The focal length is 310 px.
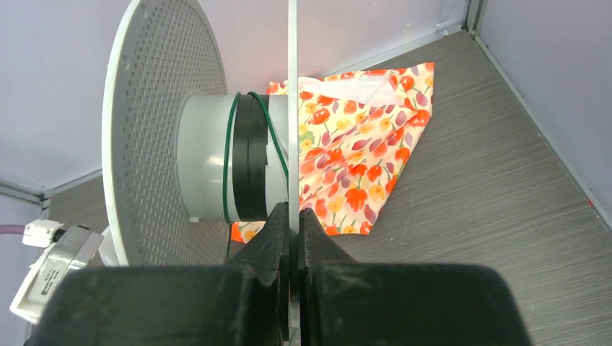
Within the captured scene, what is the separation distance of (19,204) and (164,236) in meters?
0.98

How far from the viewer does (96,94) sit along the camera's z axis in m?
0.63

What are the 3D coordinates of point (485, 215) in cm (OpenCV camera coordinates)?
(29.9, 6.3, 50.6)

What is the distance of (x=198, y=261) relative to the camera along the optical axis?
0.612 feet

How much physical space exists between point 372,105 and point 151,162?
54.4 centimetres

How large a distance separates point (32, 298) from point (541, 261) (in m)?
0.59

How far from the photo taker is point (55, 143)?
72.3 centimetres

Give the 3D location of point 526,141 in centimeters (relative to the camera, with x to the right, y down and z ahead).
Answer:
(38.5, -6.1, 53.0)

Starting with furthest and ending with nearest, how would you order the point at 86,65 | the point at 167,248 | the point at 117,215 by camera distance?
the point at 86,65
the point at 167,248
the point at 117,215

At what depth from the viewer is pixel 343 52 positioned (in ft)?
2.25

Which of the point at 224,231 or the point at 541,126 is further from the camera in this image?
the point at 541,126

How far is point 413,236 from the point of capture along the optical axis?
1.729 feet

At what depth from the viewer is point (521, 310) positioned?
1.459 feet

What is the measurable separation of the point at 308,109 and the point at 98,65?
41.1cm

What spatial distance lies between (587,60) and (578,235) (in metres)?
0.25

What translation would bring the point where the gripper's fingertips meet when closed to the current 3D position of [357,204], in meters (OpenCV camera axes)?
(0.101, 0.030, 0.401)

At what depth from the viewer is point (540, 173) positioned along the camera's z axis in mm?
506

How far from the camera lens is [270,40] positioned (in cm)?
61.8

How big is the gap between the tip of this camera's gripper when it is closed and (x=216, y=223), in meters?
0.09

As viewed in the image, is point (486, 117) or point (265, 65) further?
point (265, 65)

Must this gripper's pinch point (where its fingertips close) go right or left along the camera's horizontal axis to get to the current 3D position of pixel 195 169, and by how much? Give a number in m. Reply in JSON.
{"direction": "left", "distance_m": 0.053}

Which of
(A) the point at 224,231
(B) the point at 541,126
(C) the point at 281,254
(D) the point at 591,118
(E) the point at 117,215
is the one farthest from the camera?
(B) the point at 541,126

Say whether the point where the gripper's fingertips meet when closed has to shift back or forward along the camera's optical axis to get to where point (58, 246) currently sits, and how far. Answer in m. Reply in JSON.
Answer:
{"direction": "forward", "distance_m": 0.063}

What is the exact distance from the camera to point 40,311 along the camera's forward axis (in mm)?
194

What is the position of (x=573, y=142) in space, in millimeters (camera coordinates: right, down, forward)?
(431, -55, 490)

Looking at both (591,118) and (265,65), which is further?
(265,65)

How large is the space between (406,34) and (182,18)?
633 millimetres
